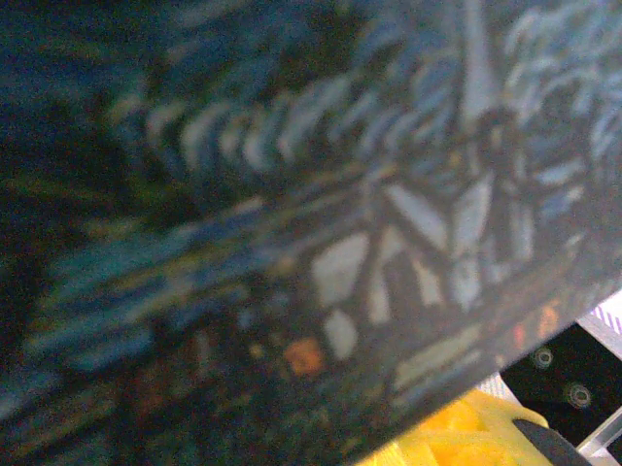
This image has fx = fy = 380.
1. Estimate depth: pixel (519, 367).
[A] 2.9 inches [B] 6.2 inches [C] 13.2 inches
[B]
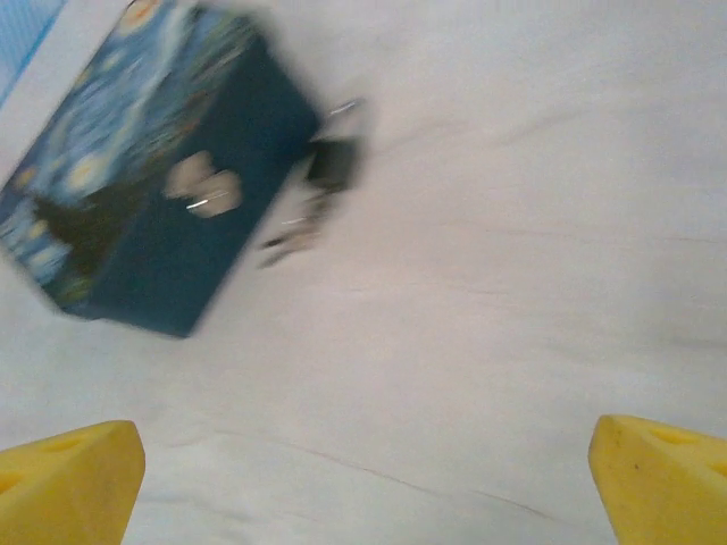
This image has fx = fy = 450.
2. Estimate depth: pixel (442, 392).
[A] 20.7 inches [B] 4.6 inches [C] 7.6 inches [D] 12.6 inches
[C]
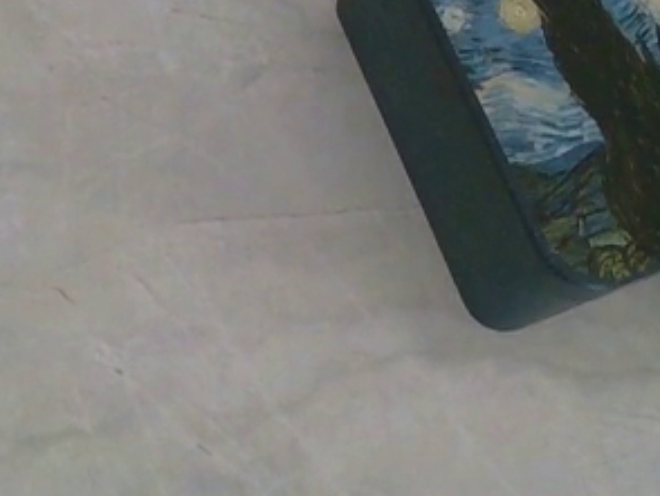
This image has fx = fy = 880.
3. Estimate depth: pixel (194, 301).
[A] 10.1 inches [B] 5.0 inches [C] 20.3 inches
[A]
